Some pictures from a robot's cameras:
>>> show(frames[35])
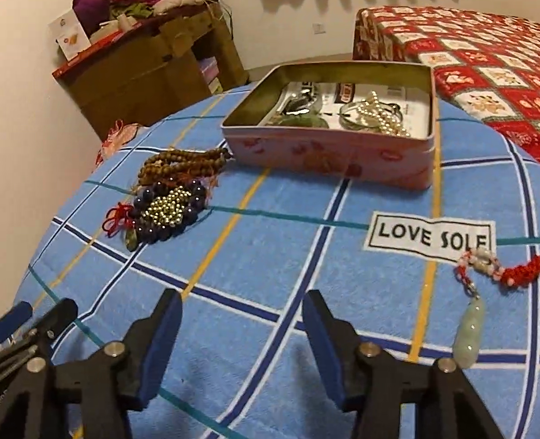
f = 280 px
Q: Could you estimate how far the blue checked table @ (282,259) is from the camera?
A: 0.194 m
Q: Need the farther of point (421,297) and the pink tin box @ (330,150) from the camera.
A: the pink tin box @ (330,150)
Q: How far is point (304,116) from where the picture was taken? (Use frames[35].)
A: 0.285 m
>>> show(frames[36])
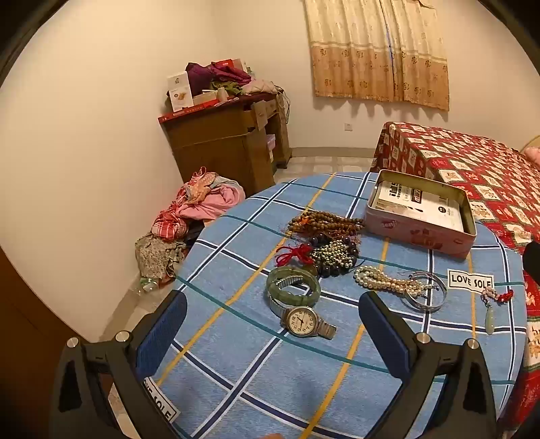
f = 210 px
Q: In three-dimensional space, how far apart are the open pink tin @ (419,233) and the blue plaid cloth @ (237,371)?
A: 0.308 m
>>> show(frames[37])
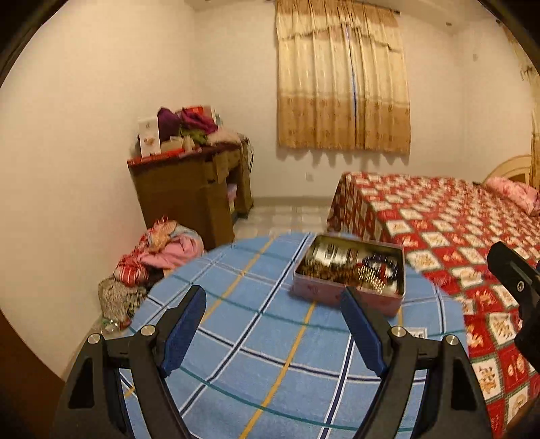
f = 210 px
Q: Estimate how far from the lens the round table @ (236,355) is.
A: 0.259 m
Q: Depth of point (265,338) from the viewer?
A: 0.286 m
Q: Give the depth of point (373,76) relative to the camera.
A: 1.533 m
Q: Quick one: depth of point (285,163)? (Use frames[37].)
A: 2.200 m
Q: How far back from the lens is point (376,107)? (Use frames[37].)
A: 1.689 m
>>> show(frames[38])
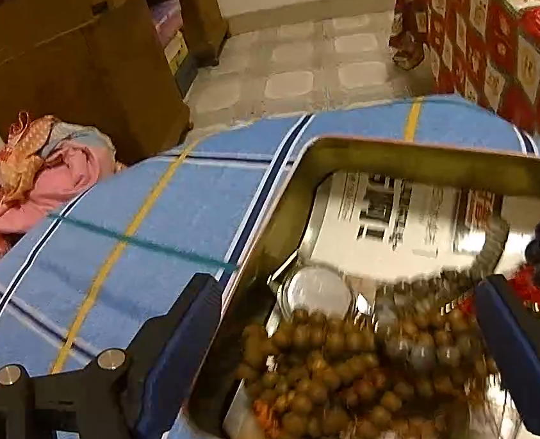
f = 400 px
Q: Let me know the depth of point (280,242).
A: 0.182 m
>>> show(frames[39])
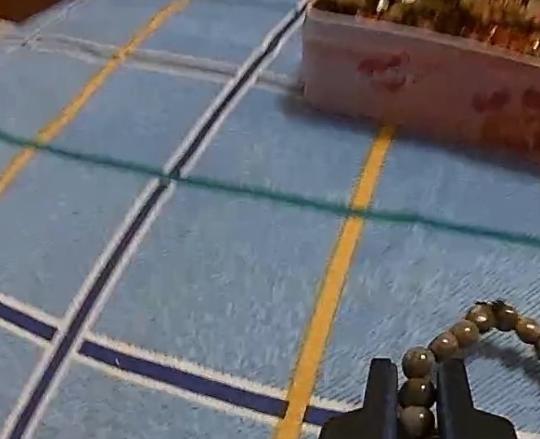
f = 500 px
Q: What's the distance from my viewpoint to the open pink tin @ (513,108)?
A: 0.185 m
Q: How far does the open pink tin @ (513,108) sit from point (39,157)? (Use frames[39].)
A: 0.213 m
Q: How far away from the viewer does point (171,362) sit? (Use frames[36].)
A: 0.182 m
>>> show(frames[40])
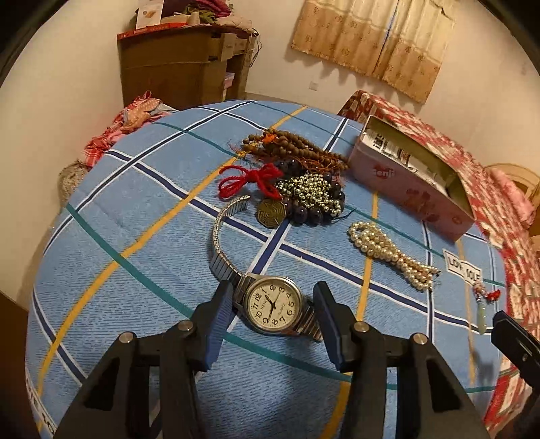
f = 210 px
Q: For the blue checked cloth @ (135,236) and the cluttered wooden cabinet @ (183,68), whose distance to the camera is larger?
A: the cluttered wooden cabinet
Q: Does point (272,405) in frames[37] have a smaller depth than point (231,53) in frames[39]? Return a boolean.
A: true
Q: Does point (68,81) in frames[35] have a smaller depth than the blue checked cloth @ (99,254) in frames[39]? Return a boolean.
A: false
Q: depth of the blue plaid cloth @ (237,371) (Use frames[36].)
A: 0.175 m
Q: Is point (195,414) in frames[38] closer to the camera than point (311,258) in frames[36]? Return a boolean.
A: true
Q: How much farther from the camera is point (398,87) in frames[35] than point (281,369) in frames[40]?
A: 0.185 m
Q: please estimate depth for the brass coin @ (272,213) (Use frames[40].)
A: 0.162 m
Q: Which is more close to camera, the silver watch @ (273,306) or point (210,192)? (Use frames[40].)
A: the silver watch @ (273,306)
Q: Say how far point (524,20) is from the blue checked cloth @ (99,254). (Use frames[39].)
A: 0.218 m
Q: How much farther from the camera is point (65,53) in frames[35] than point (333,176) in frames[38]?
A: 0.662 m
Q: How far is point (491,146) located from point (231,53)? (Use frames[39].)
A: 0.147 m
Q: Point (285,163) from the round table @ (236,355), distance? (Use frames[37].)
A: 2.166 m
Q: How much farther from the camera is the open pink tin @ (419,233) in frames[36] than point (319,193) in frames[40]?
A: 0.080 m
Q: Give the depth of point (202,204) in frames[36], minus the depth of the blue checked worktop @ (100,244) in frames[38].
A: 0.894 m
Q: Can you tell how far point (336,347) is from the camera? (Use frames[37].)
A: 0.259 m
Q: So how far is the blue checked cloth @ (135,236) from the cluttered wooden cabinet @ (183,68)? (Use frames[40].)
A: 1.093 m
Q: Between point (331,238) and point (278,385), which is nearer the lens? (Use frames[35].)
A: point (278,385)
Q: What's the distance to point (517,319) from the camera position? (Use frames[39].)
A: 0.135 m
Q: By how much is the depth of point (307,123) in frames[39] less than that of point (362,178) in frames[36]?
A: 0.221 m
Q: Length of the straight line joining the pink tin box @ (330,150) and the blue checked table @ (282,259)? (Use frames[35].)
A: 0.095 m
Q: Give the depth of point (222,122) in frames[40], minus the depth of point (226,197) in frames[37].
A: -1.245 m
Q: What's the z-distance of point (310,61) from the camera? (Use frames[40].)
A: 1.474 m
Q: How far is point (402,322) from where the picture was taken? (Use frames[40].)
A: 0.128 m
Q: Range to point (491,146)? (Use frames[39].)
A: 0.203 m
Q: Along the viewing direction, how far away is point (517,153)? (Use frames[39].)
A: 0.200 m
